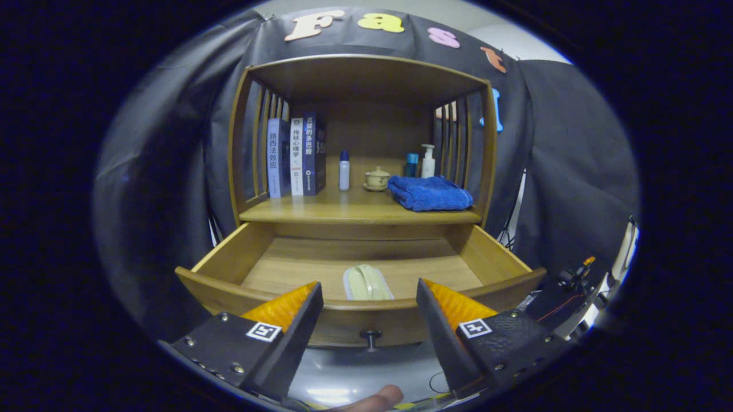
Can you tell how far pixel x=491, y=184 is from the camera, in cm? Pixel x=491, y=184 sits about 35.2 cm away.
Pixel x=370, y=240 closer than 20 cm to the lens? no
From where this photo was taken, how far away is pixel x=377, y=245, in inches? Depth: 18.9 in.
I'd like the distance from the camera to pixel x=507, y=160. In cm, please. I'd say 73.4 cm.
